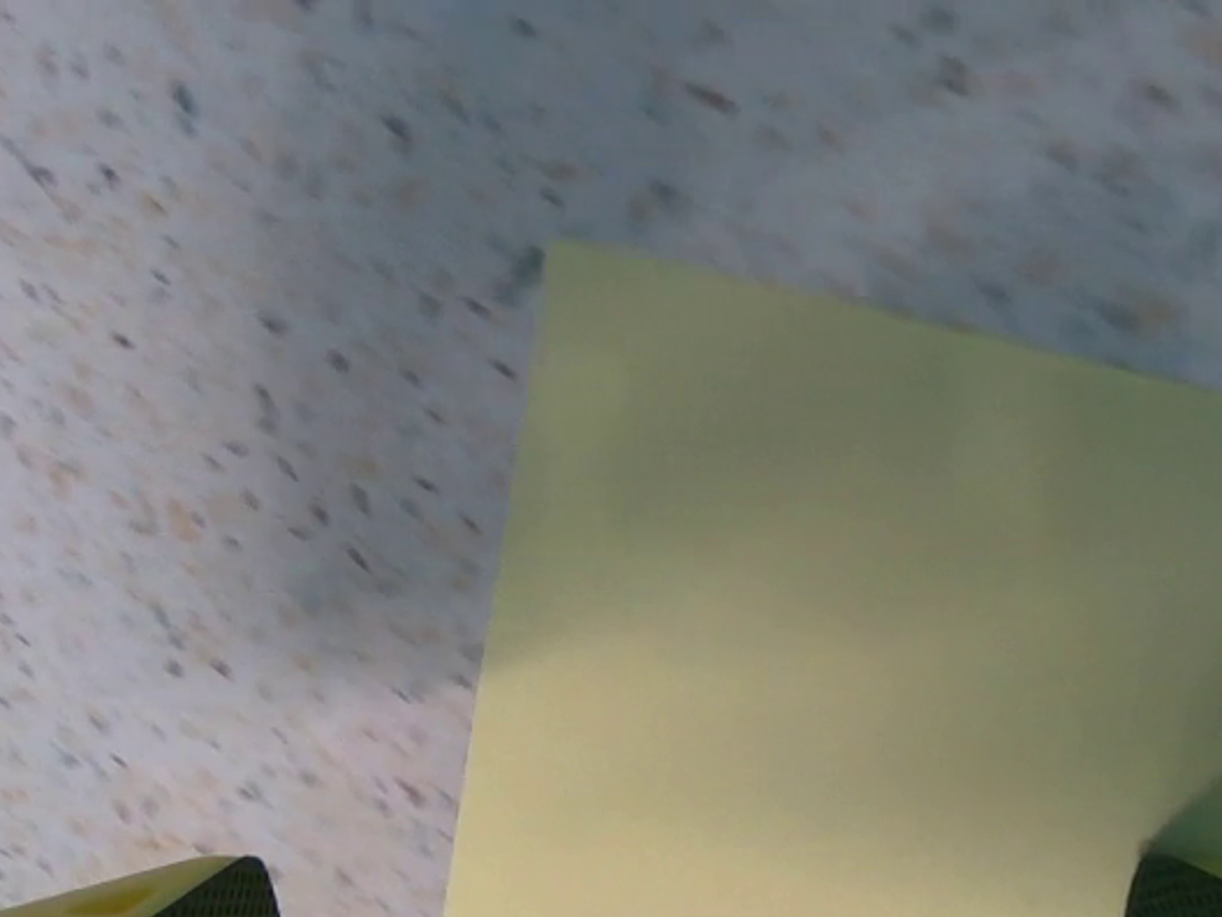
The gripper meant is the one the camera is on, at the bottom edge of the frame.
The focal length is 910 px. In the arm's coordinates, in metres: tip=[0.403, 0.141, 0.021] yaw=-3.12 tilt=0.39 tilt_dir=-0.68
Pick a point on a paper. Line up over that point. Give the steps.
Paper: pixel (880, 742)
Spot straight below the gripper: (741, 845)
Gap right in the picture ~ 0.015 m
Gap up in the picture ~ 0.015 m
Picture right, in the arm's axes = (cos(yaw), sin(yaw)) = (cos(-3.12), sin(-3.12)) = (-1.000, -0.022)
Picture up, in the arm's axes = (-sin(yaw), cos(yaw)) = (0.022, -1.000)
Move = gap right * picture right + gap up * picture up = 0.015 * (-1.000, -0.022) + 0.015 * (0.022, -1.000) = (-0.015, -0.015) m
New position = tip + move = (0.403, 0.141) + (-0.015, -0.015) = (0.388, 0.126) m
Distance to move = sqrt((-0.015)**2 + (-0.015)**2) = 0.021 m
Already lined up (within 0.02 m)? 0.021 >= 0.02, so no
